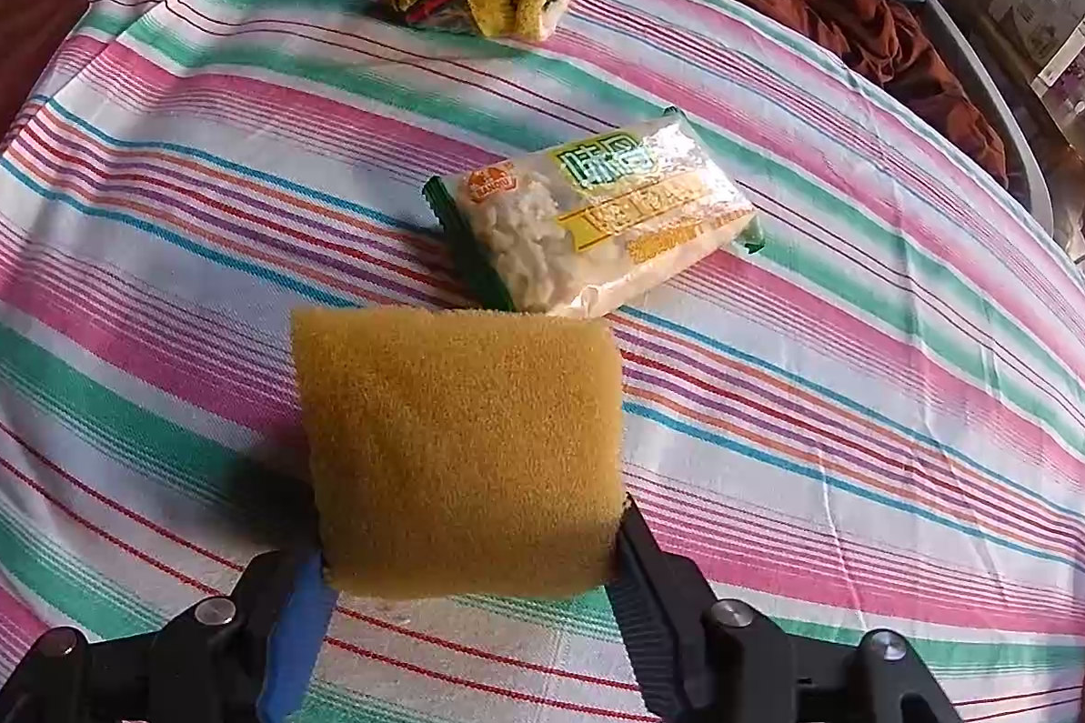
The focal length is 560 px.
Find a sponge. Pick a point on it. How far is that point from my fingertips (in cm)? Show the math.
Where the fingertips would meet: pixel (476, 506), depth ~ 12.9 cm
Sponge: pixel (457, 448), depth ~ 9.9 cm
Forward = object depth - fingertip depth = 9.9 - 12.9 = -3.0 cm
Right of the fingertips ~ -0.4 cm
Down from the fingertips ~ -1.9 cm
Straight-line distance = sqrt(forward**2 + right**2 + down**2) = sqrt((-3.0)**2 + (-0.4)**2 + (-1.9)**2) = 3.6 cm
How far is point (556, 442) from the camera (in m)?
0.10
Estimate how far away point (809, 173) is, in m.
0.21
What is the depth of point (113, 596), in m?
0.10
